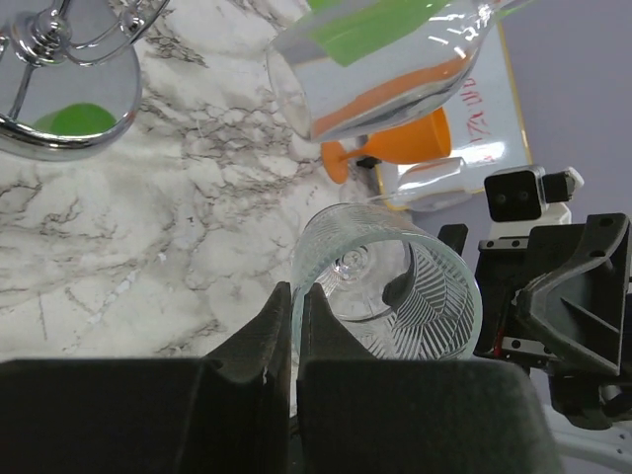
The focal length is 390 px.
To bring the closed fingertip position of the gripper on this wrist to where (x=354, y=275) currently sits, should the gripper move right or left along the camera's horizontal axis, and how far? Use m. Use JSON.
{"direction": "right", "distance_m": 0.024}

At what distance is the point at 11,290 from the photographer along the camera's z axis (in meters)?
0.23

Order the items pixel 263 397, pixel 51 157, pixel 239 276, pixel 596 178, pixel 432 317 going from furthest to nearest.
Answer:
1. pixel 596 178
2. pixel 239 276
3. pixel 51 157
4. pixel 432 317
5. pixel 263 397

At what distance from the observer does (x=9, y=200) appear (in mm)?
237

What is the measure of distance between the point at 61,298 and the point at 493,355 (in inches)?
11.54

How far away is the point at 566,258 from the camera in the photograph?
256mm

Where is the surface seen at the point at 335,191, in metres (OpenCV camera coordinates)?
(0.024, -0.076, 0.579)

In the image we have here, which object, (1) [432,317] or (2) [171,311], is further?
(2) [171,311]

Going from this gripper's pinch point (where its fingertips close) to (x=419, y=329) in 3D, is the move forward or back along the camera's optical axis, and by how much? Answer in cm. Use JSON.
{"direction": "forward", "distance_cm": 2.2}

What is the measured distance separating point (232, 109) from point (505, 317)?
33.5 cm

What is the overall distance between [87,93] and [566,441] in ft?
2.03

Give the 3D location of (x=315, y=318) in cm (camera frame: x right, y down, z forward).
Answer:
(-0.1, 2.1, 10.4)

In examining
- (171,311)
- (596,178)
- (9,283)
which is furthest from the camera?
(596,178)

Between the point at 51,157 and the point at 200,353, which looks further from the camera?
the point at 200,353

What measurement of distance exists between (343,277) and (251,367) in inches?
5.15

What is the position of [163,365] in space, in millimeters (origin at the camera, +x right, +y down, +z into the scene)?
(-14, 11, 33)

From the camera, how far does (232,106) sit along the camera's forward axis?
421 mm

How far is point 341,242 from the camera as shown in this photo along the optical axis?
0.14 m

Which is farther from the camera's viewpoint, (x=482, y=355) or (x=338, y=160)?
(x=338, y=160)

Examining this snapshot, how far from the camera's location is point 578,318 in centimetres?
21.0

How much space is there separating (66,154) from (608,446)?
0.63m

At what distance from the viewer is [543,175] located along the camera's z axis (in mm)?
305

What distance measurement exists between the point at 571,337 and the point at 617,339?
0.03 meters

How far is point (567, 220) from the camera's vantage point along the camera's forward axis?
0.980 ft

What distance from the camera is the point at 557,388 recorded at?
1.092 feet

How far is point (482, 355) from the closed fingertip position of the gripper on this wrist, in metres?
0.18

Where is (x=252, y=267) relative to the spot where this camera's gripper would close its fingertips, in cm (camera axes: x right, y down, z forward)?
(-6.4, 0.8, 25.7)
